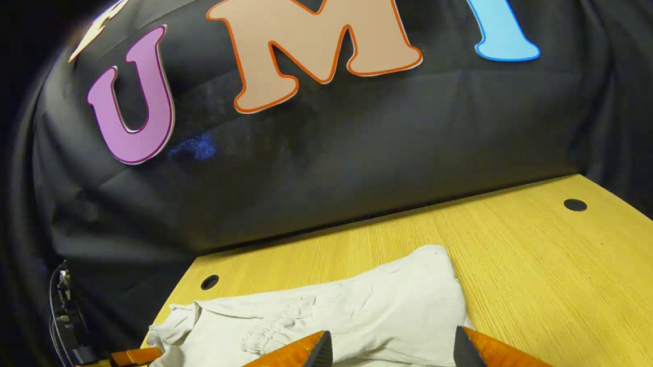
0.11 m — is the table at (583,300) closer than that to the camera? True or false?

false

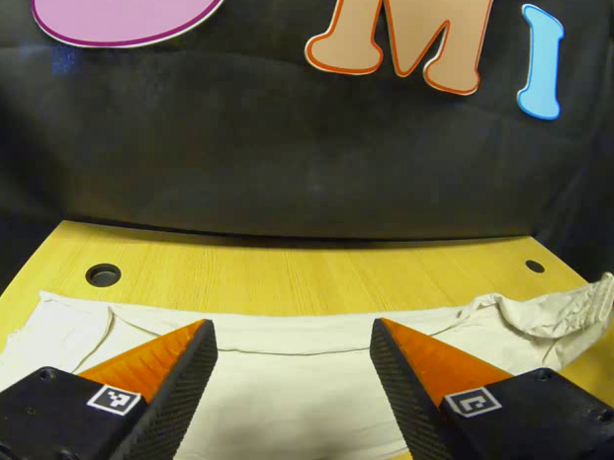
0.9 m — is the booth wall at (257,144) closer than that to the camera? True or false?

true

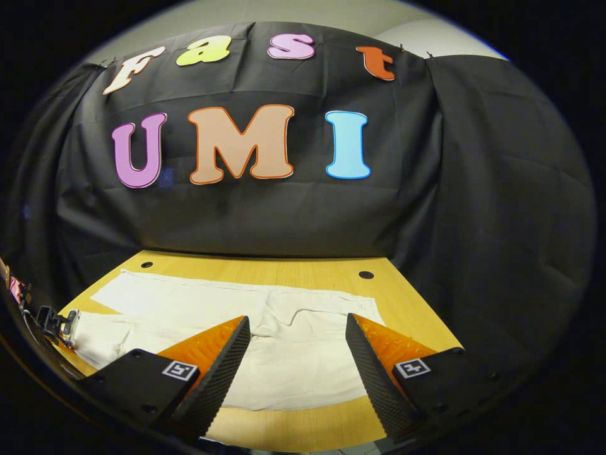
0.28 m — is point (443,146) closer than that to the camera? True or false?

false

